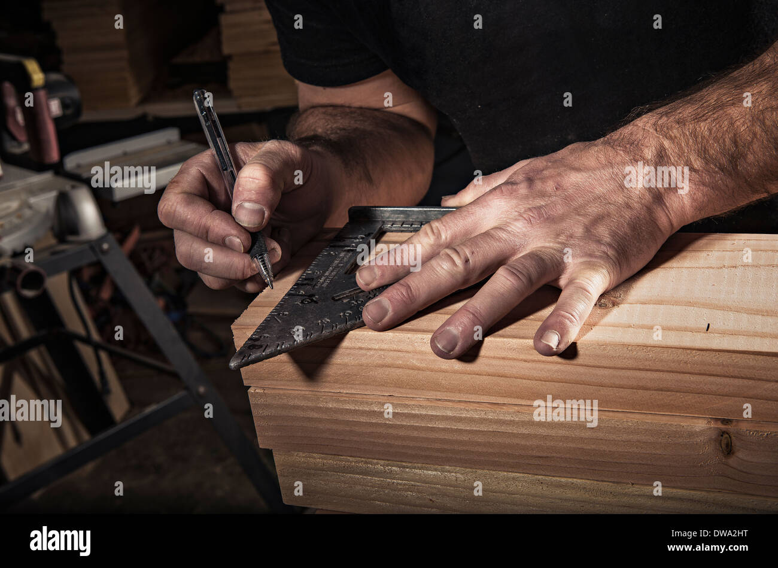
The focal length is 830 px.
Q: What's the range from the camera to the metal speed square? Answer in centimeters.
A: About 47.9 cm.
